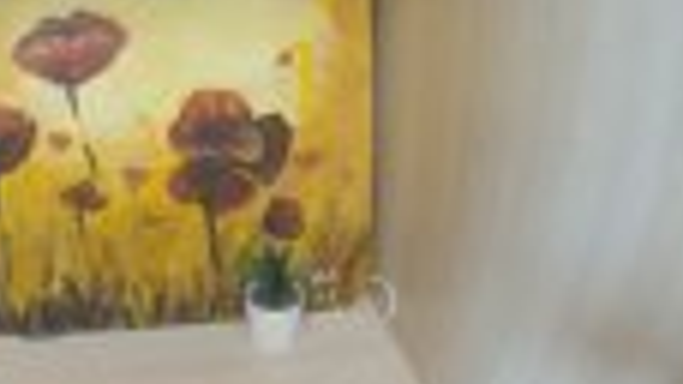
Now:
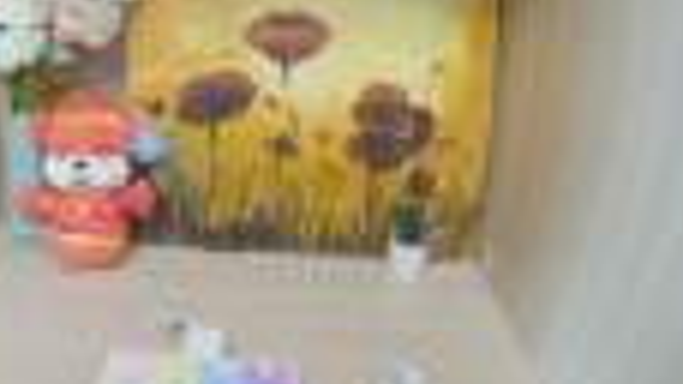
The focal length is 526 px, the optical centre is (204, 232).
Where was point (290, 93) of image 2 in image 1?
[82, 124]
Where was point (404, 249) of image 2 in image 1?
[266, 313]
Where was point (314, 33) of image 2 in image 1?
[105, 36]
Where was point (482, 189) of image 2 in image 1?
[371, 211]
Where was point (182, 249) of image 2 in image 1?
out of view
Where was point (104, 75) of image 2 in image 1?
out of view
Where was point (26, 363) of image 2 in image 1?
out of view
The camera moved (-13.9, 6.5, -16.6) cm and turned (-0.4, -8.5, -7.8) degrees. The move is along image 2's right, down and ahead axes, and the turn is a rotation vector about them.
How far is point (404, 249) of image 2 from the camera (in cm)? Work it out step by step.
In image 1: (266, 313)
Lens distortion: too large to triangulate
Depth ≈ 65.3 cm
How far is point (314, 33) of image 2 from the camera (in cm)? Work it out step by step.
In image 1: (105, 36)
Lens distortion: too large to triangulate
Depth ≈ 63.2 cm
